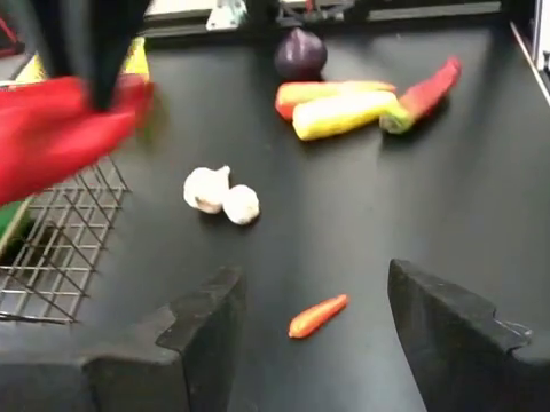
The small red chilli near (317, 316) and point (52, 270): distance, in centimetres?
approximately 27.0 cm

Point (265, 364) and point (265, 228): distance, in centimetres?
approximately 12.7 cm

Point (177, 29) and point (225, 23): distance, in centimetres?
approximately 8.1 cm

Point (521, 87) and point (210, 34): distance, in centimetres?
approximately 43.5 cm

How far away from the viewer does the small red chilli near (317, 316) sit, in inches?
approximately 11.7 in

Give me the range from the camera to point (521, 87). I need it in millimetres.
approximately 430 mm

